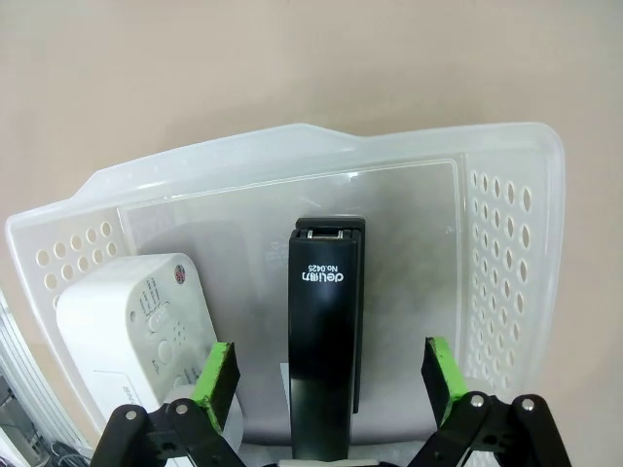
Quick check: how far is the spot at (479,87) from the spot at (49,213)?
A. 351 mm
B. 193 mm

B

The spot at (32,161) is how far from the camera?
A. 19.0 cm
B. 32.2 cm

A

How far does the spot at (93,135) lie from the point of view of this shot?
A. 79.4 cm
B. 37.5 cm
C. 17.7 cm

C

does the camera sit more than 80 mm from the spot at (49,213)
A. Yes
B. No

A

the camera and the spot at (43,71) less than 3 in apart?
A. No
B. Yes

A

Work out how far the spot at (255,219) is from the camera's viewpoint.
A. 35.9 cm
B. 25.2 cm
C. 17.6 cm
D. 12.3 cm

C

